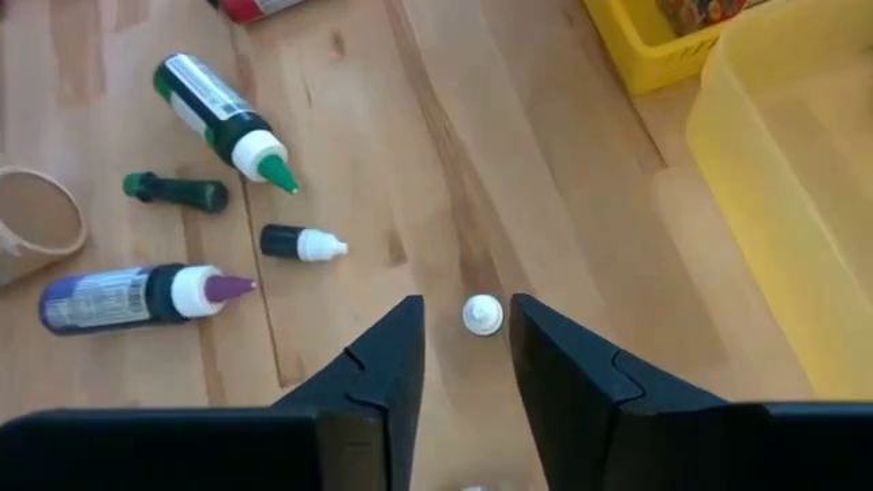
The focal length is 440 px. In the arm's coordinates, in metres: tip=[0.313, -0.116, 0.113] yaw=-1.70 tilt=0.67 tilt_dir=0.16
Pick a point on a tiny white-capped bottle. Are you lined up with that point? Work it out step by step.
Tiny white-capped bottle: at (480, 317)
Spot straight below the gripper: (509, 343)
Error right in the image ≈ -0.012 m
Error up in the image ≈ 0.013 m
Image right, in the arm's axes = (cos(yaw), sin(yaw)) = (cos(-1.70), sin(-1.70)) = (-0.129, -0.992)
Image up, in the arm's axes = (-sin(yaw), cos(yaw)) = (0.992, -0.129)
Move = error right × image right + error up × image up = -0.012 × (-0.129, -0.992) + 0.013 × (0.992, -0.129) = (0.014, 0.010) m
Target = tip + move = (0.313, -0.116) + (0.014, 0.010) = (0.327, -0.106) m
Length of the move = √(0.014² + 0.010²) = 0.017 m
Lined up (within 0.02 m)? 0.017 < 0.02, so yes
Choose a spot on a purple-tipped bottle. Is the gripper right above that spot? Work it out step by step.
Purple-tipped bottle: at (130, 296)
Spot straight below the gripper: (509, 343)
Error right in the image ≈ -0.194 m
Error up in the image ≈ 0.024 m
Image right, in the arm's axes = (cos(yaw), sin(yaw)) = (cos(-1.70), sin(-1.70)) = (-0.129, -0.992)
Image up, in the arm's axes = (-sin(yaw), cos(yaw)) = (0.992, -0.129)
Move = error right × image right + error up × image up = -0.194 × (-0.129, -0.992) + 0.024 × (0.992, -0.129) = (0.049, 0.189) m
Target = tip + move = (0.313, -0.116) + (0.049, 0.189) = (0.362, 0.073) m
Length of the move = √(0.049² + 0.189²) = 0.195 m
Lined up (within 0.02 m)? 0.195 ≥ 0.02, so no
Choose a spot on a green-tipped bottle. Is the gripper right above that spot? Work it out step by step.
Green-tipped bottle: at (224, 116)
Spot straight below the gripper: (509, 343)
Error right in the image ≈ -0.148 m
Error up in the image ≈ 0.123 m
Image right, in the arm's axes = (cos(yaw), sin(yaw)) = (cos(-1.70), sin(-1.70)) = (-0.129, -0.992)
Image up, in the arm's axes = (-sin(yaw), cos(yaw)) = (0.992, -0.129)
Move = error right × image right + error up × image up = -0.148 × (-0.129, -0.992) + 0.123 × (0.992, -0.129) = (0.141, 0.131) m
Target = tip + move = (0.313, -0.116) + (0.141, 0.131) = (0.454, 0.015) m
Length of the move = √(0.141² + 0.131²) = 0.192 m
Lined up (within 0.02 m)? 0.192 ≥ 0.02, so no
